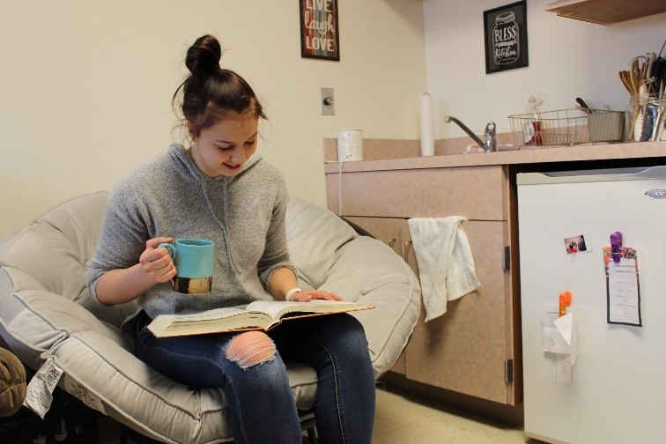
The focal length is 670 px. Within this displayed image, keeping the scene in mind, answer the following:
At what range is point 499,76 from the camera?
2691mm

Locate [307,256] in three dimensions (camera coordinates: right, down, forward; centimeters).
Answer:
(-8, 11, 209)

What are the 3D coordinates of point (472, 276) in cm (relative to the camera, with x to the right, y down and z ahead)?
(44, 17, 209)

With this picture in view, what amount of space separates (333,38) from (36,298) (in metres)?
1.63

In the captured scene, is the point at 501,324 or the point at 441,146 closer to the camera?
the point at 501,324

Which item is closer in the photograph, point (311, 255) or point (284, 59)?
point (311, 255)

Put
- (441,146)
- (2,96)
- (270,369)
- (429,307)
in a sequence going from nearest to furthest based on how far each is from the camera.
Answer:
(270,369) < (2,96) < (429,307) < (441,146)

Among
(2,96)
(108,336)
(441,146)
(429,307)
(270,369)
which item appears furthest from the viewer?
(441,146)

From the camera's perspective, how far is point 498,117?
270cm

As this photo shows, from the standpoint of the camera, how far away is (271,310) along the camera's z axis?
1273mm

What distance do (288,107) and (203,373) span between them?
4.63 ft

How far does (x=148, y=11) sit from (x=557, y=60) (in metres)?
1.48

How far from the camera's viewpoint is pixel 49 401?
1.26 metres

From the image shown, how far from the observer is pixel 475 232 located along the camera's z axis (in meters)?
2.09

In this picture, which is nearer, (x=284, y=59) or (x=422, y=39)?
(x=284, y=59)

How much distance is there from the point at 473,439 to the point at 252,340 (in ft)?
3.53

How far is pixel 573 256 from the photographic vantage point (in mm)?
1825

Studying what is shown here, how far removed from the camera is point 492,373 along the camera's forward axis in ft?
6.81

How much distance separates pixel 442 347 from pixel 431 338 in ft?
0.17

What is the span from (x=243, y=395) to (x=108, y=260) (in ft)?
1.42

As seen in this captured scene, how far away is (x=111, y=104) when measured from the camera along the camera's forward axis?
6.81 feet

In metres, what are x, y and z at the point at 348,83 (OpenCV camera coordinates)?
(0.06, -0.56, 2.70)

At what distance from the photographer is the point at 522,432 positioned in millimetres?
2092
